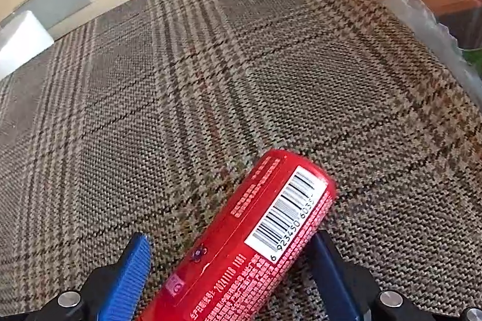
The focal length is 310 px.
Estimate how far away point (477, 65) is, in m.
0.252
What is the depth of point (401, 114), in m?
0.138
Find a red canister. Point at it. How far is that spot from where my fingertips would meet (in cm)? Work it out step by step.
Where the fingertips would meet: at (230, 246), depth: about 12.9 cm
Red canister: at (236, 263), depth: about 10.1 cm
Forward = object depth - fingertip depth = 10.1 - 12.9 = -2.8 cm
Right of the fingertips: about 0.2 cm
Down from the fingertips: about -0.2 cm
Distance = sqrt(forward^2 + right^2 + down^2) = sqrt((-2.8)^2 + 0.2^2 + (-0.2)^2) = 2.8 cm
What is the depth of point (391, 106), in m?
0.142
